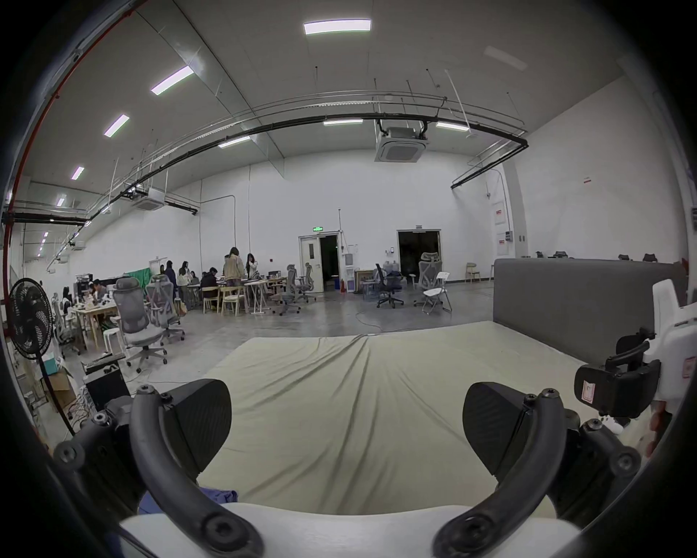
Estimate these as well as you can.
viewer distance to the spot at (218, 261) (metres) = 7.0
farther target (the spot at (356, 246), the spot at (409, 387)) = spot at (356, 246)
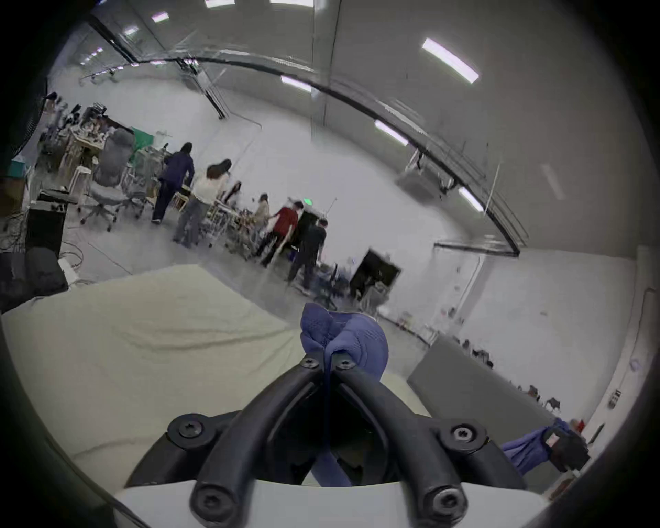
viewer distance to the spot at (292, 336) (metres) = 1.2
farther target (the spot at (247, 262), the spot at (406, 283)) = spot at (406, 283)
